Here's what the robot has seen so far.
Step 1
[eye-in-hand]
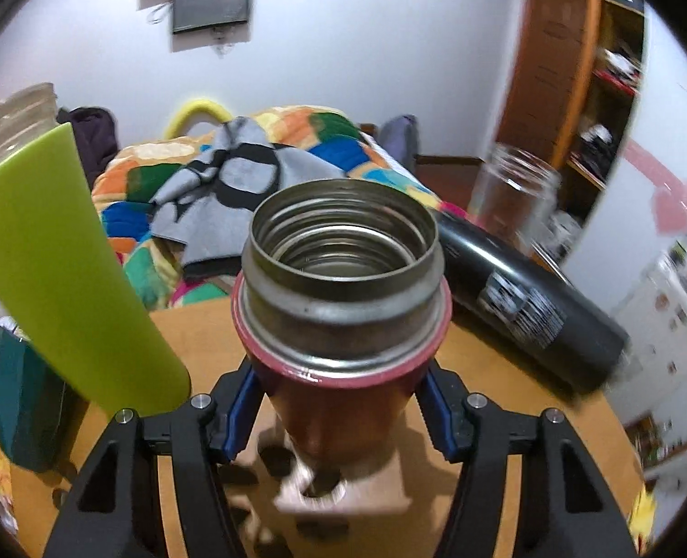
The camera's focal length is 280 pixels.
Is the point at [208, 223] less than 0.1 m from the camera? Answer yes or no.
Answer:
No.
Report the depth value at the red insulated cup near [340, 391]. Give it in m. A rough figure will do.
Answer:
0.06 m.
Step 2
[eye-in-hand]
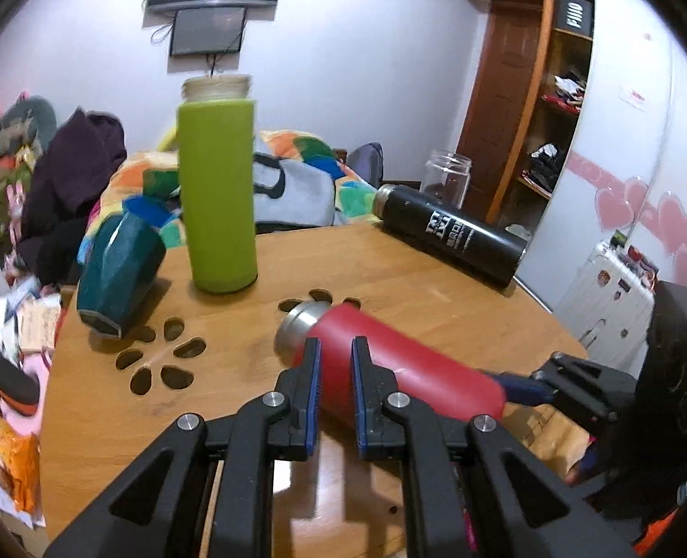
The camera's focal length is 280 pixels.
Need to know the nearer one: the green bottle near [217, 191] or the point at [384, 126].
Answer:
The green bottle near [217, 191].
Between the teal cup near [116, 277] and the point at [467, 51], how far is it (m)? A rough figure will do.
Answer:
2.79 m.
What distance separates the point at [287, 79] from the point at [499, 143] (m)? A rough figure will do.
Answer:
1.71 m.
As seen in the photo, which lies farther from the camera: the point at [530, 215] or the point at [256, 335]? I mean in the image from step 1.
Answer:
The point at [530, 215].
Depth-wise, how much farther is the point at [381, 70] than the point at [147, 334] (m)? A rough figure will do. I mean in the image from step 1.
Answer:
1.24 m.
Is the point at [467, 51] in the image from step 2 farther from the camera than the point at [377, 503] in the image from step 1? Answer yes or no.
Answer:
Yes.
